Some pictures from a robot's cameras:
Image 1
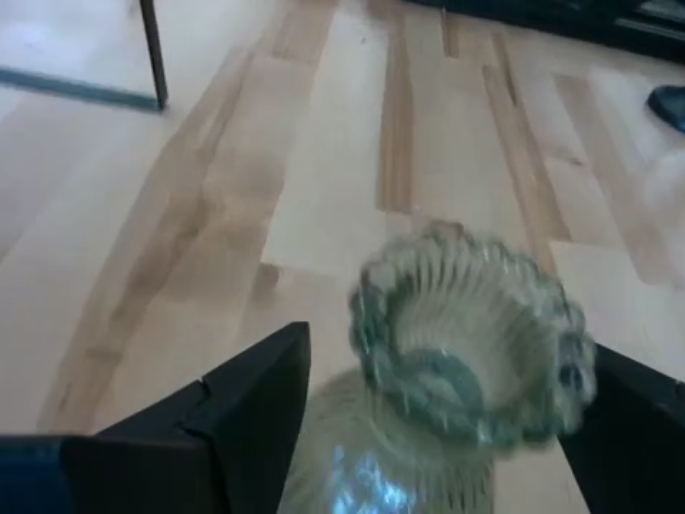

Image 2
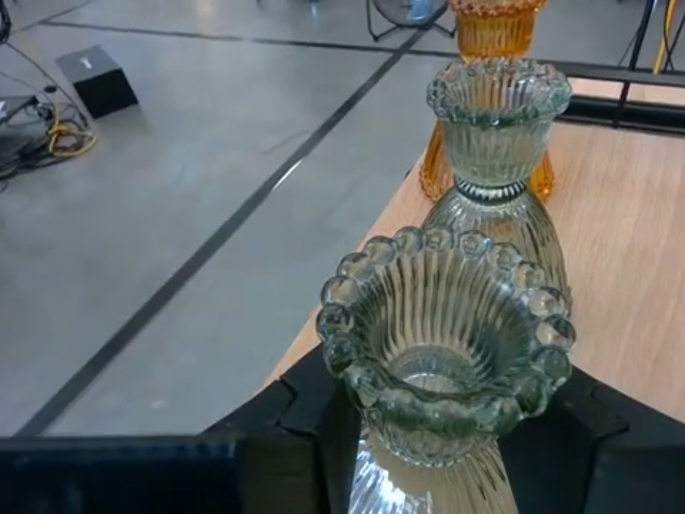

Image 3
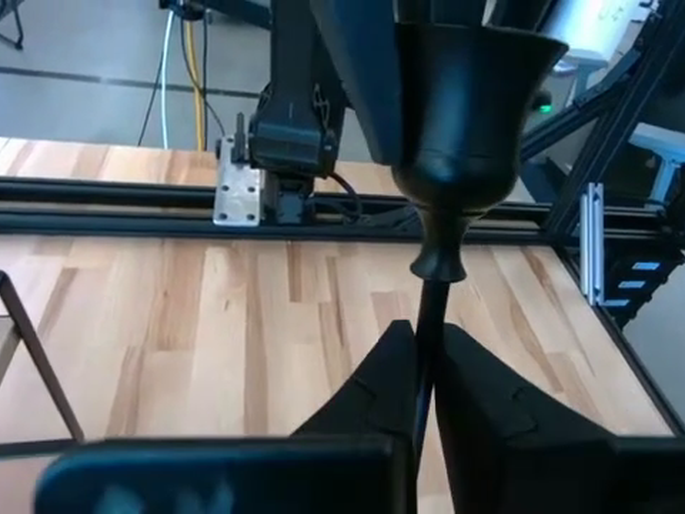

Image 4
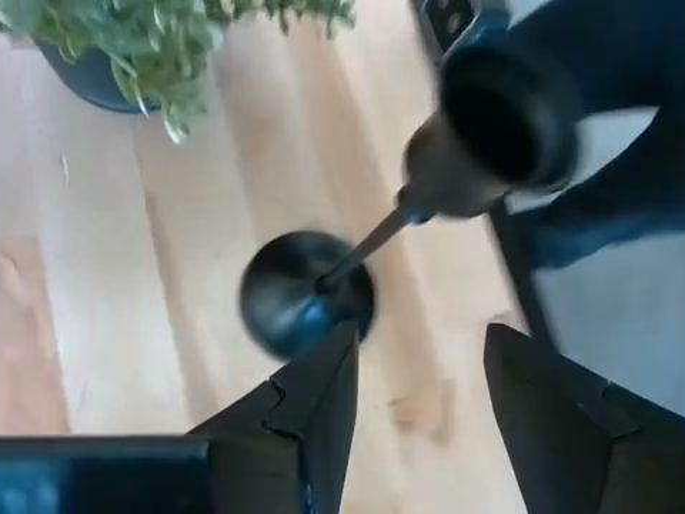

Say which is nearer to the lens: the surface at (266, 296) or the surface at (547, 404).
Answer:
surface at (547, 404)
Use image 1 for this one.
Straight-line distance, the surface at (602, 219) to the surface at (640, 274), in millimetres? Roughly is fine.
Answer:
40
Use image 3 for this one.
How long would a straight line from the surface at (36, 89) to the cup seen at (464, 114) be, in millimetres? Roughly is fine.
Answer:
2751
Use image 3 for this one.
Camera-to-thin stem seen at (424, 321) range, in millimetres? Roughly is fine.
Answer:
94
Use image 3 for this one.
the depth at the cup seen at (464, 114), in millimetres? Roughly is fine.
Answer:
70
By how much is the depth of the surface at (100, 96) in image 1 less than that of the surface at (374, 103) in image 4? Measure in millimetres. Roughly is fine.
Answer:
53
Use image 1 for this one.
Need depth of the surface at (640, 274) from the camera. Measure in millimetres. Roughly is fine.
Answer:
216
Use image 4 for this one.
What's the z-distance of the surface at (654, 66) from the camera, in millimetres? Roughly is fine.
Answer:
492
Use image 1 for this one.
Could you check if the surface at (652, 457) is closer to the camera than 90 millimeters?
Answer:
yes
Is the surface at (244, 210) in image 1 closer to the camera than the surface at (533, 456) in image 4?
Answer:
no
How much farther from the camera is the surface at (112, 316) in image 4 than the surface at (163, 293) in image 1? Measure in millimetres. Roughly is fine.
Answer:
45
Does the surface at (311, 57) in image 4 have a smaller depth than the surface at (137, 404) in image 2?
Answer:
yes
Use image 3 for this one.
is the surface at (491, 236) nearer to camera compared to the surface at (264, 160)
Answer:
no
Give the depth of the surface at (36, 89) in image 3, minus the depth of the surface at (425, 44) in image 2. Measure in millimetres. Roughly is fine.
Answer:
-512
